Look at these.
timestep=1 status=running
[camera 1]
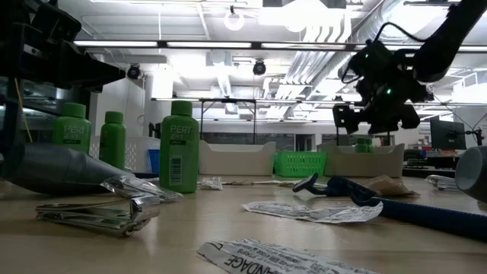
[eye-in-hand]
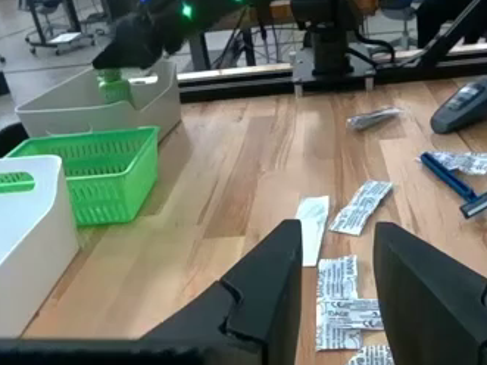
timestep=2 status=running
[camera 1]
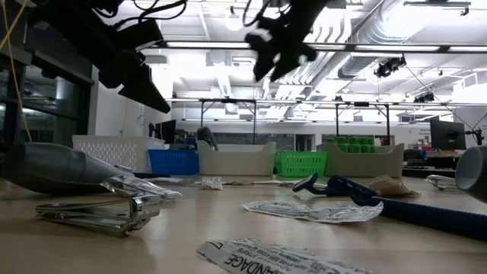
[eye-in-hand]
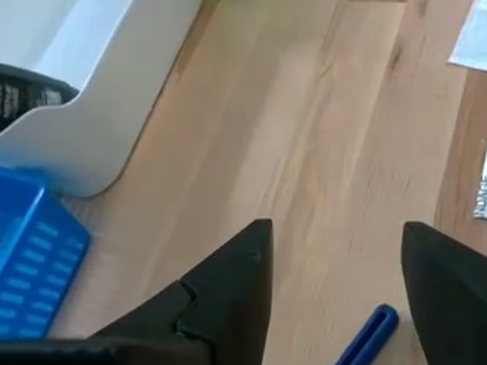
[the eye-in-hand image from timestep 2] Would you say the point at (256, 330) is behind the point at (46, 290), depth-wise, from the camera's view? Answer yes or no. No.
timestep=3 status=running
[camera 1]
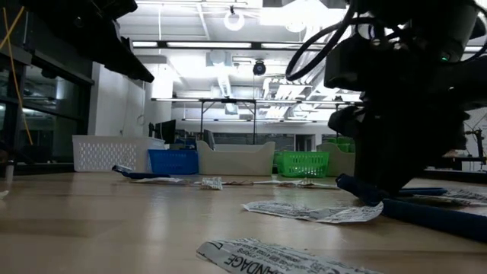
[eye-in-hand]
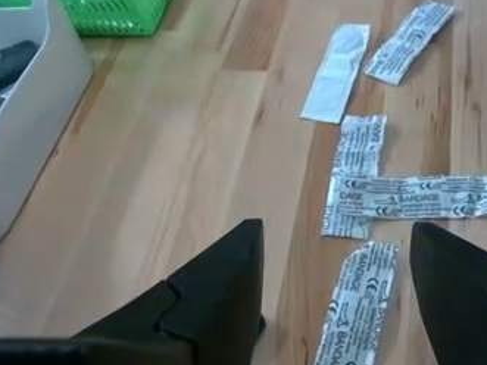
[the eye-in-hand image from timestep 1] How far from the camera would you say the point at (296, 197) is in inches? 17.9 inches.
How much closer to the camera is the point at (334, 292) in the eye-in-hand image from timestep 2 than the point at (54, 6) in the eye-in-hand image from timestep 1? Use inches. 156.1 inches.
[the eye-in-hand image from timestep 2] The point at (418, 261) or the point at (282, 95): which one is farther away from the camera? The point at (282, 95).
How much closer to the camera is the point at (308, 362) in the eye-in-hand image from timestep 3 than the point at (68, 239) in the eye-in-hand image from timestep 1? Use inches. 7.2 inches.
